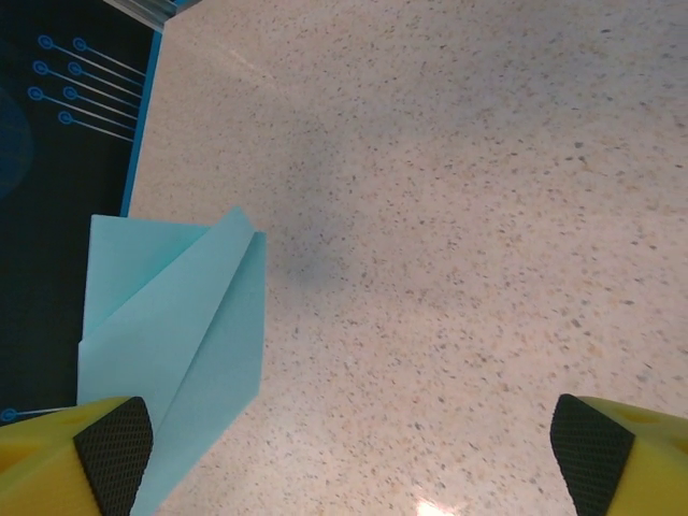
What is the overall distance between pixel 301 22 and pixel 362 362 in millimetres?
349

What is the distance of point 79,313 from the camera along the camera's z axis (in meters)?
0.639

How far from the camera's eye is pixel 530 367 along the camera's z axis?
249 mm

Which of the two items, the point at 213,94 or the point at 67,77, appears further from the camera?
the point at 67,77

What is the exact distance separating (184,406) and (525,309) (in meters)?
0.201

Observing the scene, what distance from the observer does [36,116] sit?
580 millimetres

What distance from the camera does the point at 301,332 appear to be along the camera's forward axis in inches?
14.61

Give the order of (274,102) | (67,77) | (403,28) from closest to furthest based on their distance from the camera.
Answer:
(403,28), (274,102), (67,77)

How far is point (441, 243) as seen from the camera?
0.977ft

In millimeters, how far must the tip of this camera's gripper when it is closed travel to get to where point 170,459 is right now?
157

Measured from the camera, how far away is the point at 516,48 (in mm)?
282

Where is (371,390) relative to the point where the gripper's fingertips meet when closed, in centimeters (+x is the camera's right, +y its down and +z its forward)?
(1.8, 6.2, 22.4)

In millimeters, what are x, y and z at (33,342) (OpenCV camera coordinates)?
(-447, 115, 597)

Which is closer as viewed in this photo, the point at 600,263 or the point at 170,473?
the point at 170,473

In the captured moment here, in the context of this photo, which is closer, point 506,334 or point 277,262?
point 506,334

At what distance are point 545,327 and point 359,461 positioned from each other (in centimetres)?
16.9

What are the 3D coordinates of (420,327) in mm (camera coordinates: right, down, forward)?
(53, 46, 298)

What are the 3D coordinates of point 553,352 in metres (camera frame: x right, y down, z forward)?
(0.120, 0.052, 0.243)

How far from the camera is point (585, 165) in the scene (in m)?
0.245

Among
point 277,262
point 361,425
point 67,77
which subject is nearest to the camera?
point 361,425

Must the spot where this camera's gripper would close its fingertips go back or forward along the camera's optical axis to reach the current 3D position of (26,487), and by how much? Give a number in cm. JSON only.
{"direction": "back", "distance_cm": 3.3}

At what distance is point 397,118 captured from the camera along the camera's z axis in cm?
33.7

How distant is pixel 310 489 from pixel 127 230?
0.850ft

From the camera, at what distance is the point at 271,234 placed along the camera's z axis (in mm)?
416

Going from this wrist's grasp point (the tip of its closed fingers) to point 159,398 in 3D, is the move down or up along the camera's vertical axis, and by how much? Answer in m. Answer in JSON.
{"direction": "down", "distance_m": 0.029}

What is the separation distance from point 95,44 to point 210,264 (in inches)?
24.15

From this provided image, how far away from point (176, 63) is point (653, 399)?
663 mm
